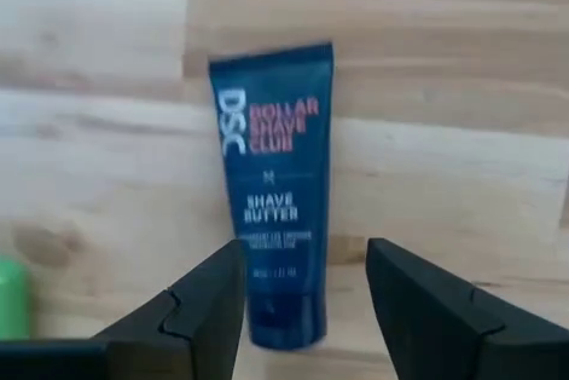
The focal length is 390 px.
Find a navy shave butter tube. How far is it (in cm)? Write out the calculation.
Position in the image: (272, 87)
Endpoints: (269, 53), (314, 341)
Size in pixels = √((314 - 269)² + (341 - 53)²) = 291 px
Physical size ≈ 10.4 cm
Depth = focal length · physical size / size in pixels = 390 · 10.4 / 291 = 13.9 cm
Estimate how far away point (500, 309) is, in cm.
6.5
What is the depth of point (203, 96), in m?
0.157
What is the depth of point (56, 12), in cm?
16.0
